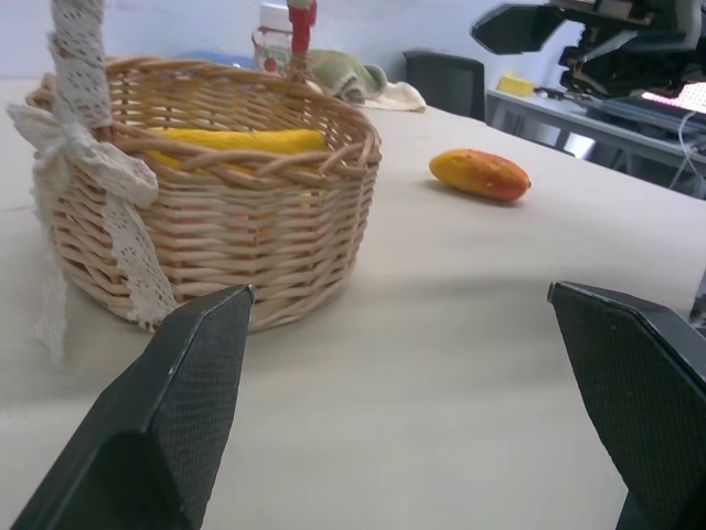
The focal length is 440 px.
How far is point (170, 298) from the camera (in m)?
0.195
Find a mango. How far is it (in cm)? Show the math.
Position in the image: (480, 175)
Endpoints: (431, 159), (529, 187)
Size in pixels = sqrt((529 - 431)**2 + (187 - 159)**2) = 102 px
Actual size ~ 11.0 cm
Depth = focal length * actual size / size in pixels = 440 * 11.0 / 102 = 47.5 cm
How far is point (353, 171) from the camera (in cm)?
20.8
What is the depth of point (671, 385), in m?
0.063
